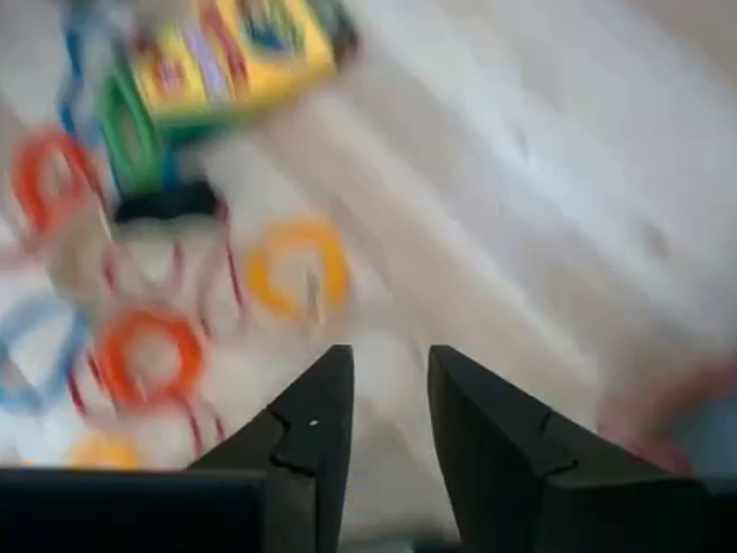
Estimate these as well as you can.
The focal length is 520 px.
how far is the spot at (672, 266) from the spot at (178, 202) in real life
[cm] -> around 23.9 cm
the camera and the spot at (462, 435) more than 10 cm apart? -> no
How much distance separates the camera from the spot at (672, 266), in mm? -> around 236 mm
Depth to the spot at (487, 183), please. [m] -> around 0.251 m
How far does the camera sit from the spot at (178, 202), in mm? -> around 270 mm
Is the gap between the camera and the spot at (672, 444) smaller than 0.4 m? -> yes
